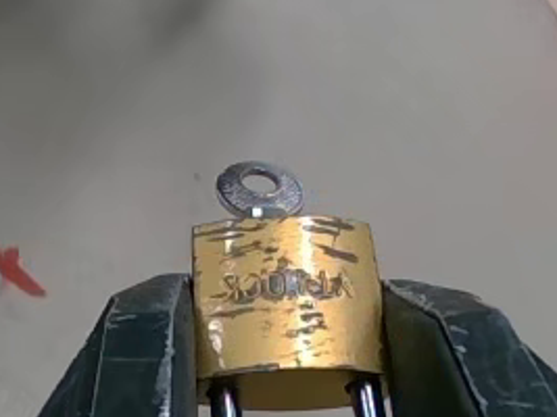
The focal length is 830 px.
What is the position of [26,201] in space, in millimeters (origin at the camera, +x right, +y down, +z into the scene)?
(-57, -2, 183)

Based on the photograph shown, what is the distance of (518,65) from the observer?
0.30 meters

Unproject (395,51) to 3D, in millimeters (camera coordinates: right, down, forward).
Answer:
(38, -52, 280)

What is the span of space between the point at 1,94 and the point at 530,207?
0.15 metres

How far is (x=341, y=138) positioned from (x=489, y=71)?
0.08 m

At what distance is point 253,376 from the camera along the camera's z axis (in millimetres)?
96

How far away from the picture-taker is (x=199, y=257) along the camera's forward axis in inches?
4.24

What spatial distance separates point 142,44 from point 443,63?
0.349 feet

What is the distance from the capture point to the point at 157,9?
9.75 inches

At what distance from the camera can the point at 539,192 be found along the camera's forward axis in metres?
0.26

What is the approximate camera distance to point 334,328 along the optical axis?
9.7cm

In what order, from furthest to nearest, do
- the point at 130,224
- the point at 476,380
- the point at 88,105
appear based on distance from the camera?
1. the point at 88,105
2. the point at 130,224
3. the point at 476,380

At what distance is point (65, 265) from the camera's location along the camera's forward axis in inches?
6.91

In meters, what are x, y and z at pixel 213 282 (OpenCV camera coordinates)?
(-0.008, 0.009, 0.104)

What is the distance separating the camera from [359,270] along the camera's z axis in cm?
10.5

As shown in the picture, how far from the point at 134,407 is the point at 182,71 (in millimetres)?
171

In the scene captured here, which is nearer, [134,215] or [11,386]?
[11,386]

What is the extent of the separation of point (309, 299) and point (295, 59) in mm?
168

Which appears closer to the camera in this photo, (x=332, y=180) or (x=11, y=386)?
(x=11, y=386)

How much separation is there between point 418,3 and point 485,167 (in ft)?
0.27

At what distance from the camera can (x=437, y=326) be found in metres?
0.09

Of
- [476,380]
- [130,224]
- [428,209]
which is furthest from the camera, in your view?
[428,209]
